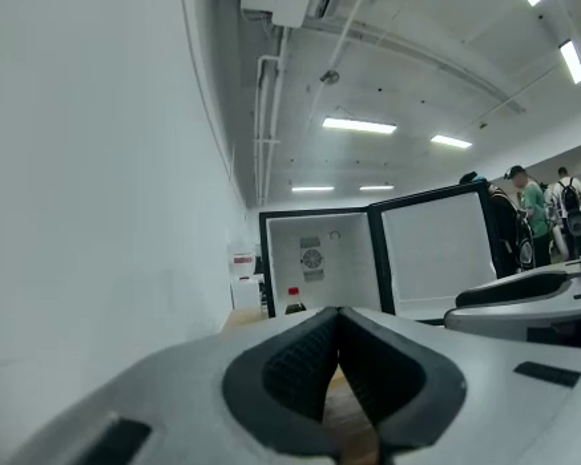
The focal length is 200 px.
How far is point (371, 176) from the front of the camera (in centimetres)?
450.9

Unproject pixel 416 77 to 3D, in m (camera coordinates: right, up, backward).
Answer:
(1.704, 2.213, -1.978)

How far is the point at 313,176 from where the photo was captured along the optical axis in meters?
4.737

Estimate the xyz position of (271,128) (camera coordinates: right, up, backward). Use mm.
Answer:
(-300, 1427, -2589)

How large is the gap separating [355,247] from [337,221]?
144mm

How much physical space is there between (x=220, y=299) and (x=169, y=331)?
983 mm

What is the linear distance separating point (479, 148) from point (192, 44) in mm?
5354

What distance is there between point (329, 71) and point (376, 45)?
66.9cm

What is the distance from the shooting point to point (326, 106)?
2.752 metres

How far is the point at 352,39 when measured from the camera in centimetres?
152.9

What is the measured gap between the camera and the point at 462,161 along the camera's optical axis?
3454 mm

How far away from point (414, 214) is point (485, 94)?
12.431 ft

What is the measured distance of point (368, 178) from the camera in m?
4.524

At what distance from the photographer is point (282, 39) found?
1336 mm

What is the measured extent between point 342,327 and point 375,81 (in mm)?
3199

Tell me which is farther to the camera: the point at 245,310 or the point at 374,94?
the point at 374,94

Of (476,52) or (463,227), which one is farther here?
(476,52)

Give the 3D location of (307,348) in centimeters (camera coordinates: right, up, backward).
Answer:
(0.6, -5.2, -8.4)

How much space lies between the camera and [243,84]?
86.61 inches

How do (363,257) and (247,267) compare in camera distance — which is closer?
(363,257)

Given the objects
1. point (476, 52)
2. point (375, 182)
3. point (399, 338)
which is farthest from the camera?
point (375, 182)

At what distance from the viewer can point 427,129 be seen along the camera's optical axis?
9.954ft

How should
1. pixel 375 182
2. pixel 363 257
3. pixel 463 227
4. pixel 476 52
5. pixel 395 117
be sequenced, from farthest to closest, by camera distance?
pixel 375 182, pixel 395 117, pixel 476 52, pixel 363 257, pixel 463 227
